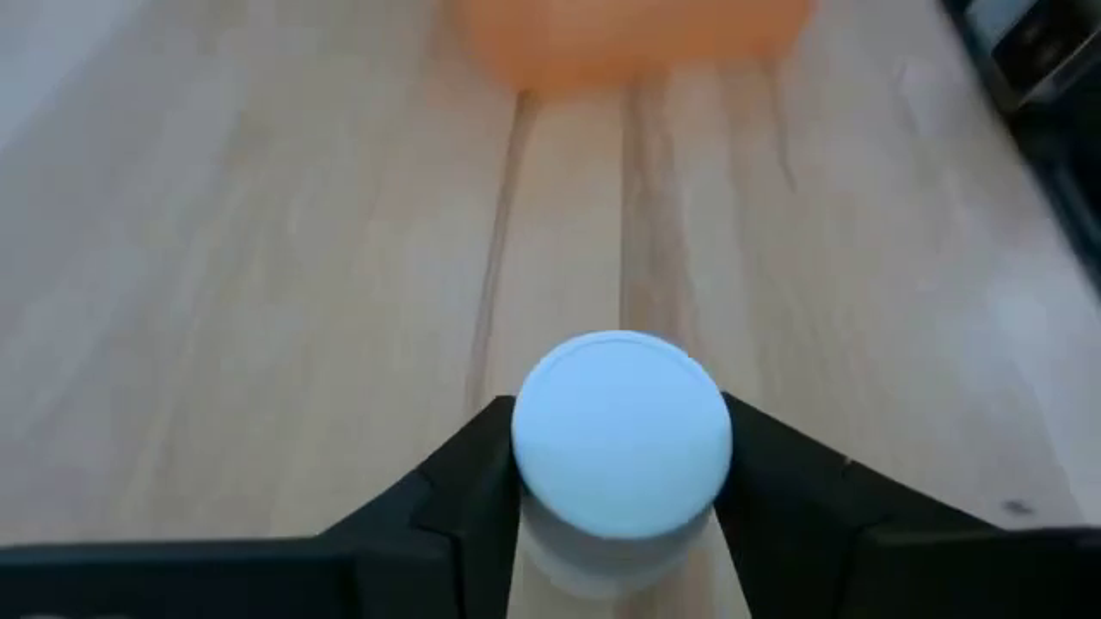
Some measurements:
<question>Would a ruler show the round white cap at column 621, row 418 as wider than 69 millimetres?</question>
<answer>no</answer>
